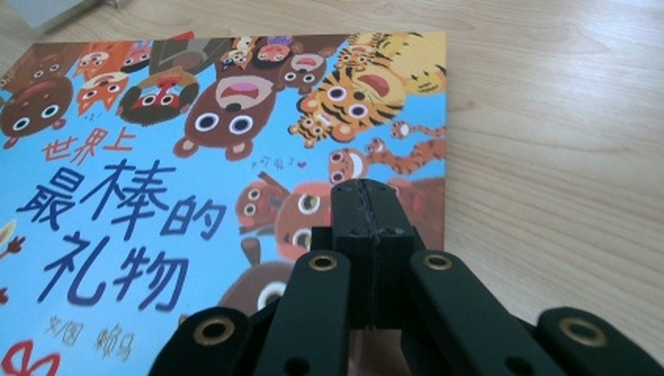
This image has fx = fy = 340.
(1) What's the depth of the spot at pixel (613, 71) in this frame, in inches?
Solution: about 7 in
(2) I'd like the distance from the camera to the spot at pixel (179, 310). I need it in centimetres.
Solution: about 12 cm
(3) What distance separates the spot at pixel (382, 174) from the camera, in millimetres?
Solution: about 129 mm
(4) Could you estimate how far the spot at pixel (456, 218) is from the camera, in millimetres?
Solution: about 140 mm
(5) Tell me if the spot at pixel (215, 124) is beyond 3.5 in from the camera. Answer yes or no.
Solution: yes
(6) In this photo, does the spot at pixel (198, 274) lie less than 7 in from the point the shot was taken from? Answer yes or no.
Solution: yes
